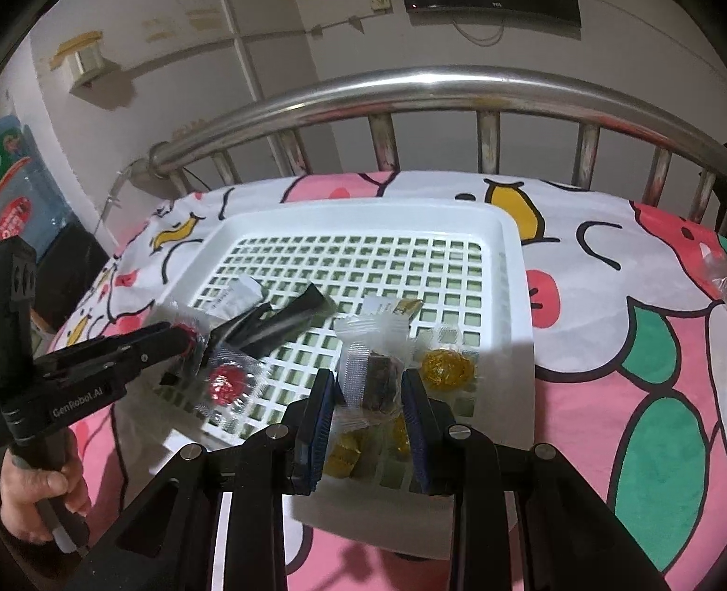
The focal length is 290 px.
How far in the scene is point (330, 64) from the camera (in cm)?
104.3

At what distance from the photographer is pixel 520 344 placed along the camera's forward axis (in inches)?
5.55

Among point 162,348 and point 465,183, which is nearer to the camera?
point 162,348

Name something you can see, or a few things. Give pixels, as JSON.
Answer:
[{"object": "dark brown sweet", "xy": [379, 379]}, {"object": "clear wrapped snack", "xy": [726, 285]}]

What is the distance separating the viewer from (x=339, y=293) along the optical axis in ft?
0.740

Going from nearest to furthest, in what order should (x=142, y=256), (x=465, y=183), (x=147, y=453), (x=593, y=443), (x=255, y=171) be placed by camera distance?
1. (x=593, y=443)
2. (x=147, y=453)
3. (x=465, y=183)
4. (x=142, y=256)
5. (x=255, y=171)

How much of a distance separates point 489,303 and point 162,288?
37.1cm

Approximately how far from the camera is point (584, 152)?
26.0cm

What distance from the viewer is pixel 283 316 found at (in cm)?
19.7

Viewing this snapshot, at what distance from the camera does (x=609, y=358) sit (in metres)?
0.148

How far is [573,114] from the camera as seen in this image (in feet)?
0.738

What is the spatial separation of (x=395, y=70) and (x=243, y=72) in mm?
761

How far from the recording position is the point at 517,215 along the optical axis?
0.265 meters

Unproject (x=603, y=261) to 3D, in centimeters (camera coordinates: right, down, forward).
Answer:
(22.0, -3.4, 19.6)

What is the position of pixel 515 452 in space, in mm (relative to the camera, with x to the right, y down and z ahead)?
(45, 46, 68)

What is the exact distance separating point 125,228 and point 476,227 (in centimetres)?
66.5

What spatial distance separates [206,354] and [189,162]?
0.417 m

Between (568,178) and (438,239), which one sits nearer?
(438,239)
